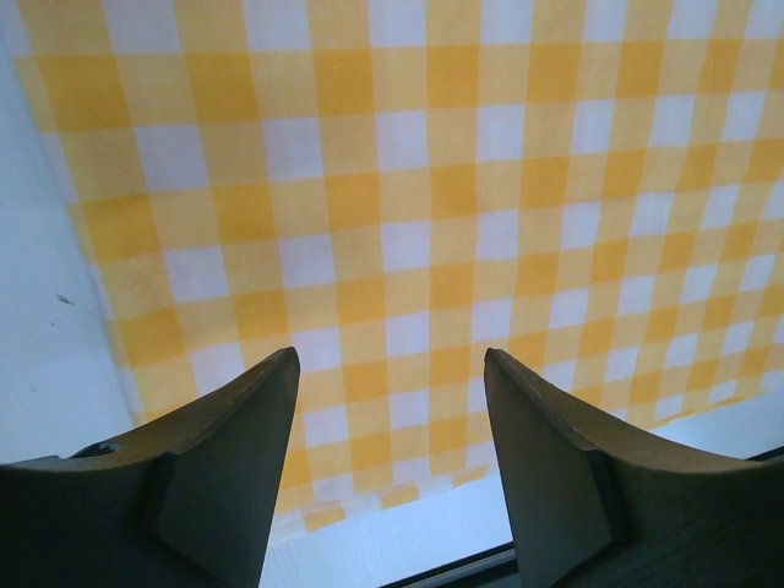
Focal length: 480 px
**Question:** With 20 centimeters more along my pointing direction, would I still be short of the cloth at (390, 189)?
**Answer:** No

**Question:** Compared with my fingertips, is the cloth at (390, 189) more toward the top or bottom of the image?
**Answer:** Top

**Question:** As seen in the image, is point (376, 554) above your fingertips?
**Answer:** No

